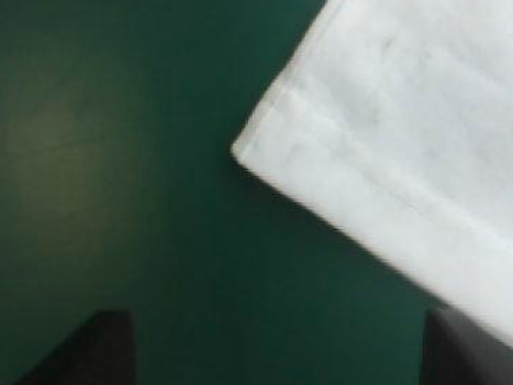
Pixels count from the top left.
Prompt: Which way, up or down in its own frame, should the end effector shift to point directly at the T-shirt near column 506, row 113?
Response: up

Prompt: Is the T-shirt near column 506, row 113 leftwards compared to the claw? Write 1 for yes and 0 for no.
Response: 0

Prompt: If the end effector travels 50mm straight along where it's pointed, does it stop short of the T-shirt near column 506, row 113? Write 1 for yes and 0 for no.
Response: 1

